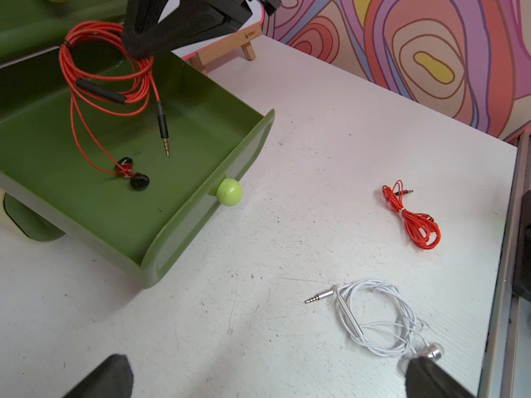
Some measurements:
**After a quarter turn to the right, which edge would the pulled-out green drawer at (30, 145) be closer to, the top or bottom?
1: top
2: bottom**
1: top

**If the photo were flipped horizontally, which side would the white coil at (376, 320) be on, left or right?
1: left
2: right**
1: left

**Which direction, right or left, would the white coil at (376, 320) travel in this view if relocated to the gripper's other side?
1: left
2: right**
1: left

